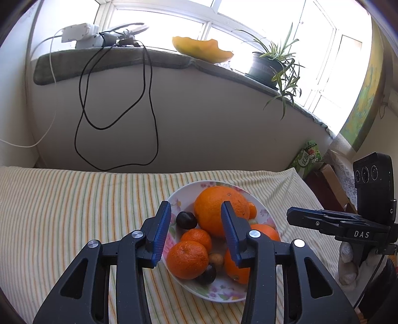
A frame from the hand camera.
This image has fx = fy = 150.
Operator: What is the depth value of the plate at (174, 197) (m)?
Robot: approx. 0.195m
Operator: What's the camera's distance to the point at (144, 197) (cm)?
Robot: approx. 21.5cm
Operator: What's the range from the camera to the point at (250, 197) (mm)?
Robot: approx. 235mm
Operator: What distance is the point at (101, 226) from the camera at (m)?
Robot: approx. 0.158m
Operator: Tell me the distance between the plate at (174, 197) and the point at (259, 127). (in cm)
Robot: approx. 45.0cm
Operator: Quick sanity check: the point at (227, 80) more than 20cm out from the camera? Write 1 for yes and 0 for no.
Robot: 1
